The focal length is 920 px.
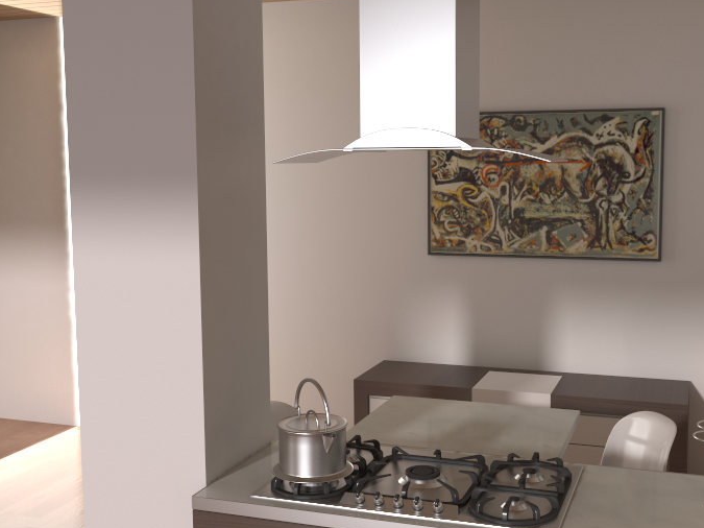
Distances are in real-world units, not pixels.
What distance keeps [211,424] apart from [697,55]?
3.37 meters

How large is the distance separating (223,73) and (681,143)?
9.88ft

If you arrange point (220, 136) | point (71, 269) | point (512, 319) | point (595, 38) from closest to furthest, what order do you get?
point (220, 136) → point (595, 38) → point (512, 319) → point (71, 269)

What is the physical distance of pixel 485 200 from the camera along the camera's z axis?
5122mm

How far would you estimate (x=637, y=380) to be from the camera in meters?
4.84

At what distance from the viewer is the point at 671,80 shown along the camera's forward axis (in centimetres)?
472

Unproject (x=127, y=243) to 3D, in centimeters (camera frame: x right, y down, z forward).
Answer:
(-61, -6, 252)

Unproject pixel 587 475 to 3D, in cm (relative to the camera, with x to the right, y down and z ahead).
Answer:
(65, 59, 255)

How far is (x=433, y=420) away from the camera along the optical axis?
3.63m

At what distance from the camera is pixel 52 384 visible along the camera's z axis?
6.35 m

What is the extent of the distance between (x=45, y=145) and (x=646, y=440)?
4.42 meters

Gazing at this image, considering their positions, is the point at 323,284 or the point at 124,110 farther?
the point at 323,284

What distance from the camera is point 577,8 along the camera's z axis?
4.84 meters

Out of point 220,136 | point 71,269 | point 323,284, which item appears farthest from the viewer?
point 71,269

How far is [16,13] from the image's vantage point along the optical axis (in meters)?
5.85

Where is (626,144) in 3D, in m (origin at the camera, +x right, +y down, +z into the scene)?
(1.44, -0.63, 4.82)

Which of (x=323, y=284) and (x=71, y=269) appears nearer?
(x=323, y=284)

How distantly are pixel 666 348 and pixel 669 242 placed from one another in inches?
22.2

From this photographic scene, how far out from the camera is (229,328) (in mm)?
2616

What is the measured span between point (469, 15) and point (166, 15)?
78cm

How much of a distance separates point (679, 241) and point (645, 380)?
2.47 feet

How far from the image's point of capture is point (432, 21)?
2.23 meters

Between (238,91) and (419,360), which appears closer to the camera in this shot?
(238,91)
